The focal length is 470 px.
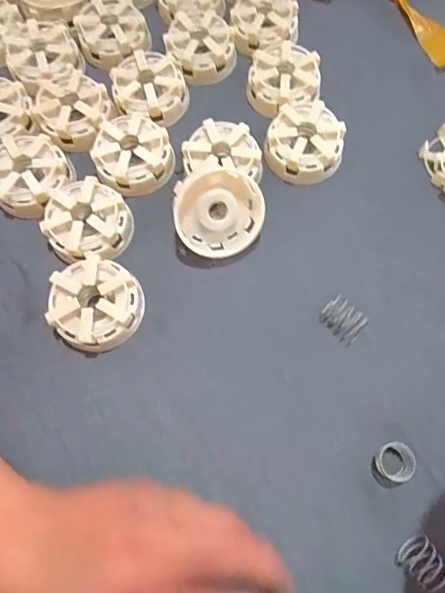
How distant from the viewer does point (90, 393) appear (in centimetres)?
35.2

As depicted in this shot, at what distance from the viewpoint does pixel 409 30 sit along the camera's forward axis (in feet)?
1.43

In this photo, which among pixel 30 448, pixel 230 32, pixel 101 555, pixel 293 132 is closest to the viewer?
pixel 101 555

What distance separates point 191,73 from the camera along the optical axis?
42.5 cm

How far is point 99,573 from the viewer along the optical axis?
0.779 ft

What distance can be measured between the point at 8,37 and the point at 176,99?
17.3 cm

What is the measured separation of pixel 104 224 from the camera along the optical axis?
0.36 metres

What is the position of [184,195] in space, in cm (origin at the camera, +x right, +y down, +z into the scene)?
(-2.8, -7.6, 34.5)

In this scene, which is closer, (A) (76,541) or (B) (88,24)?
(A) (76,541)

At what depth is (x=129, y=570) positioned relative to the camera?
9.45 inches

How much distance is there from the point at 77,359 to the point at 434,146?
34.9cm

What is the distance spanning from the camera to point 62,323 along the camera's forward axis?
1.125 ft

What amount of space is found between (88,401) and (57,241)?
123 millimetres

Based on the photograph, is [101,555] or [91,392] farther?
[91,392]

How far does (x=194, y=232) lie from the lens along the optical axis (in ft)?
1.19

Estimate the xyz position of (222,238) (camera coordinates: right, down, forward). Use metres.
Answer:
(0.000, -0.047, 0.370)

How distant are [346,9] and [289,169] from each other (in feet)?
0.70

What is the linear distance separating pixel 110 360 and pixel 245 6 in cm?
34.5

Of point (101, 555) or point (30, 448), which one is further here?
point (30, 448)

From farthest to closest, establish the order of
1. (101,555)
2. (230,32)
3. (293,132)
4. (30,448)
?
1. (230,32)
2. (293,132)
3. (30,448)
4. (101,555)

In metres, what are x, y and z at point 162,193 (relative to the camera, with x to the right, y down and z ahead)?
(-0.052, -0.090, 0.403)

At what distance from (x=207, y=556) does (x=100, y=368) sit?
0.511 feet

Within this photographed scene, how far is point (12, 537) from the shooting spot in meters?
0.25
